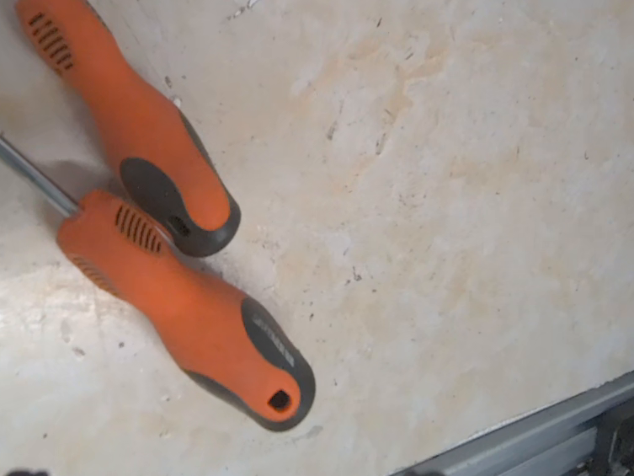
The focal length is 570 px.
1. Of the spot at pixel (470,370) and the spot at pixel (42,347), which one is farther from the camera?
the spot at pixel (470,370)
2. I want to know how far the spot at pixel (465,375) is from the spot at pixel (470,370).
roughly 0.4 centimeters
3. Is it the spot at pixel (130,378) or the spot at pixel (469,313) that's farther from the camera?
the spot at pixel (469,313)
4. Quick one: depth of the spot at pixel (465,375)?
roughly 30.8 centimeters
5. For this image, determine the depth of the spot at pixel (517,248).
roughly 31.0 centimeters
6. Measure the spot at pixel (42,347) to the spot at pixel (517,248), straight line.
roughly 23.4 centimeters
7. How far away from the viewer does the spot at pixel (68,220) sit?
roughly 14.2 centimeters
